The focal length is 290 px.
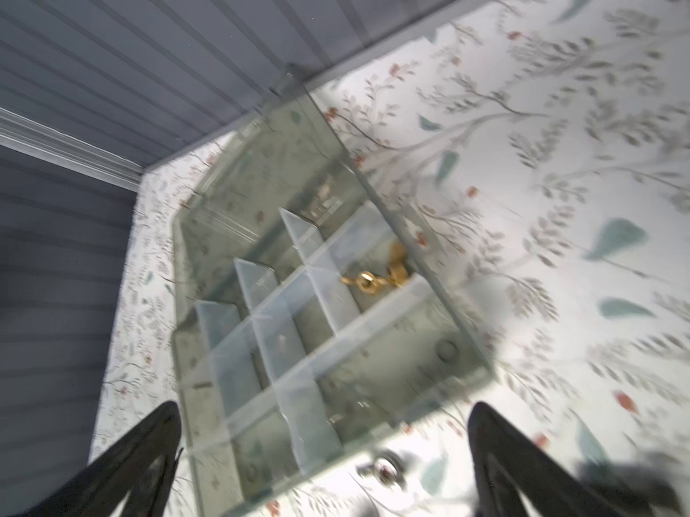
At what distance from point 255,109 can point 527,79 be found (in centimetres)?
32.7

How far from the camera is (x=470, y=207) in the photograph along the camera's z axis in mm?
237

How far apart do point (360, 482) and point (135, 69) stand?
21.18 inches

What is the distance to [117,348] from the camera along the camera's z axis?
1.705 feet

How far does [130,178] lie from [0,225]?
0.235 metres

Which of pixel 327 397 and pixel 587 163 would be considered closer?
pixel 587 163

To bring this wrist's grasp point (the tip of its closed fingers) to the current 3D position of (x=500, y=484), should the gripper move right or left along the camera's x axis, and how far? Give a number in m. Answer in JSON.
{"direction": "right", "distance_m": 0.049}

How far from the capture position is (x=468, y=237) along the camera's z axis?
23.4 centimetres

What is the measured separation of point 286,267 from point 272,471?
0.638 ft

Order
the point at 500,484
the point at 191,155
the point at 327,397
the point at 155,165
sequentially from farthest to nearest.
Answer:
the point at 155,165 → the point at 191,155 → the point at 327,397 → the point at 500,484

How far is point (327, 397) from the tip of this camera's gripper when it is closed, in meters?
0.190

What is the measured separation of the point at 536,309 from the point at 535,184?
3.26 inches

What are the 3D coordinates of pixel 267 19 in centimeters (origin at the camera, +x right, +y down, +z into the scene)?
(-8.7, -24.8, 31.3)

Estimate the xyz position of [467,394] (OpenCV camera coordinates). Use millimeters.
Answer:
(87, 91, 215)

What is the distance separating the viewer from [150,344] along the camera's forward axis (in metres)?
0.462

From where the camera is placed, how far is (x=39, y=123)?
0.501 m

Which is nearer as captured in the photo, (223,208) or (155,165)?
(223,208)

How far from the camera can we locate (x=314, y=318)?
0.295m

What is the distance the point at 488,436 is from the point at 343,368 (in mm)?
190

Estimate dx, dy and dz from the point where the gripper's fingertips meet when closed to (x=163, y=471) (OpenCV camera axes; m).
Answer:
(-0.048, 0.009, -0.013)

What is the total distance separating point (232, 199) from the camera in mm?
408

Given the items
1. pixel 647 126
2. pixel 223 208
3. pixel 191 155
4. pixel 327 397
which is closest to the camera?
pixel 647 126

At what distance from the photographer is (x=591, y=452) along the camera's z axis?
0.179 m

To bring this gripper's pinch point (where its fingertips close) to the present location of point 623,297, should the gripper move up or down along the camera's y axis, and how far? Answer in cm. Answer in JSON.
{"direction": "up", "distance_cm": 2.8}

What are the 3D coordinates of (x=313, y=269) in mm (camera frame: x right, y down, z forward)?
(-27, 8, 239)

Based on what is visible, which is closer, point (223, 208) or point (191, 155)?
point (223, 208)

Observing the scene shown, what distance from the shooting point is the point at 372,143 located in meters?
0.297
